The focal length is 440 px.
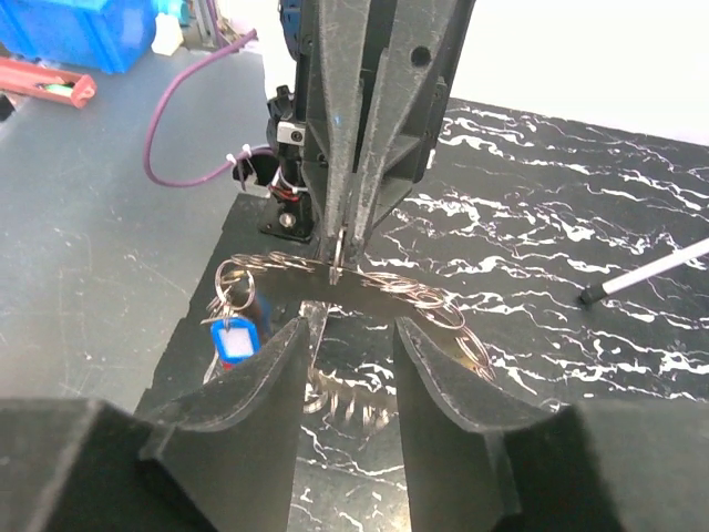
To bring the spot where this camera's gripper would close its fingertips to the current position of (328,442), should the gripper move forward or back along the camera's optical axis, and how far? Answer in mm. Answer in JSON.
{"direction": "forward", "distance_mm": 265}

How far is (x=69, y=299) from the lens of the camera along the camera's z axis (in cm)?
48.0

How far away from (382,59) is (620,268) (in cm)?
50.5

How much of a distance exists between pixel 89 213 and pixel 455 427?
60.5 centimetres

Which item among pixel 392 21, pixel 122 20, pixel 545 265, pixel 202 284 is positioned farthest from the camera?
pixel 122 20

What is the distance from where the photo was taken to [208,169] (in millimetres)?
596

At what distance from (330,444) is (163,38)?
2.345 feet

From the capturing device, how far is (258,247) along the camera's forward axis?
1.739 ft

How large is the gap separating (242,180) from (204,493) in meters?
0.555

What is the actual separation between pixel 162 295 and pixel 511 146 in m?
0.527

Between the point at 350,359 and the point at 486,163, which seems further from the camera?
the point at 486,163

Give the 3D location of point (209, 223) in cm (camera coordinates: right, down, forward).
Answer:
(-18.3, -5.9, 54.6)

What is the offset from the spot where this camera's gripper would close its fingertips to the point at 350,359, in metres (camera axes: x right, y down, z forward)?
(-0.003, 0.075, 0.311)

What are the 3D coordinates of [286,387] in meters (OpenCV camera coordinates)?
(-0.016, 0.028, 0.103)

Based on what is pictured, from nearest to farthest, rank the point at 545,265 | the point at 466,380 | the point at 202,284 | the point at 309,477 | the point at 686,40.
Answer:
the point at 466,380 → the point at 309,477 → the point at 202,284 → the point at 545,265 → the point at 686,40

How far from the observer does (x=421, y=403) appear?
9.3 cm

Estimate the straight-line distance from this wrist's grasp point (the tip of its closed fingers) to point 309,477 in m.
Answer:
0.304

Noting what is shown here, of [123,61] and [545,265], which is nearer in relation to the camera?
[545,265]

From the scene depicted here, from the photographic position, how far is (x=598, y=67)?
0.657 meters

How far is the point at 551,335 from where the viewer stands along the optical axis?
48.8 cm

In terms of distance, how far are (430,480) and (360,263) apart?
0.448m

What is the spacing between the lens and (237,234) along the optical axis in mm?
539

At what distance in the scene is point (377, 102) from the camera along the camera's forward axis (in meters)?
0.158

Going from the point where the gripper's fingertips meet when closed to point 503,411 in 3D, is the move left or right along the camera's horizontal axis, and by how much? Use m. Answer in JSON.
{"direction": "right", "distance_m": 0.026}

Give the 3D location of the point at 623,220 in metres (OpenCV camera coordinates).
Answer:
(0.365, -0.069, 0.585)

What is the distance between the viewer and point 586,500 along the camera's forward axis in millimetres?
35

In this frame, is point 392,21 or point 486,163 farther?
point 486,163
